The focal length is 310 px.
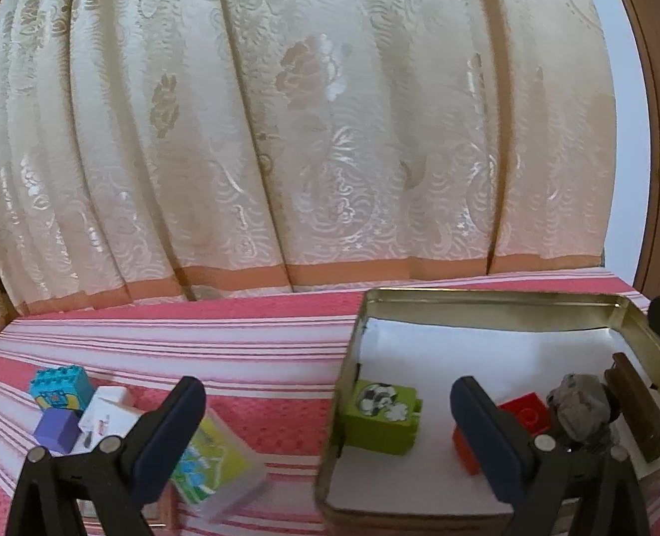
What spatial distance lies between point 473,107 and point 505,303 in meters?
0.219

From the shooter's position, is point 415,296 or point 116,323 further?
point 116,323

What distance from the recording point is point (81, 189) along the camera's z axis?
11.82 inches

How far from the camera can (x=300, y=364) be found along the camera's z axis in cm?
25.7

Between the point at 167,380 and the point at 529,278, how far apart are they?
46.1cm

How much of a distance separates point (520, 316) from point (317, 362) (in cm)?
19.7

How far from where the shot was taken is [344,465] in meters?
0.155

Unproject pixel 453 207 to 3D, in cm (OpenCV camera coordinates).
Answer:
(15.2, -7.6, 35.1)

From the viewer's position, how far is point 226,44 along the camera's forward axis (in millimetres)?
257

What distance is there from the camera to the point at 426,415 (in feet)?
0.604

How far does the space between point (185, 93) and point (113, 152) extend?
11.6 cm

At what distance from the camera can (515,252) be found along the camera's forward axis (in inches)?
14.47

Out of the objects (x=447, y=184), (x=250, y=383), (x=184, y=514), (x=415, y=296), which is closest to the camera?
(x=184, y=514)

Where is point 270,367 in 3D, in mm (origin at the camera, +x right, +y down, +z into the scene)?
(-52, 88, 255)

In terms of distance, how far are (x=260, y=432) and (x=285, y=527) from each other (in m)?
0.077

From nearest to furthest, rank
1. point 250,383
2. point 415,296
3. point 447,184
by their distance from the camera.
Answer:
1. point 250,383
2. point 415,296
3. point 447,184

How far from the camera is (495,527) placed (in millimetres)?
78

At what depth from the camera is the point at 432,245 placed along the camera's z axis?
377mm

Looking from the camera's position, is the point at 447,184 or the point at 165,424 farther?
the point at 447,184

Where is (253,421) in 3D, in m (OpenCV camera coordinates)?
(-0.057, 0.112, 0.199)

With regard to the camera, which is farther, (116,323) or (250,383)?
(116,323)

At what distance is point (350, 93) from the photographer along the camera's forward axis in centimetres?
28.7

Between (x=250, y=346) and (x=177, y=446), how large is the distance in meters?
0.215
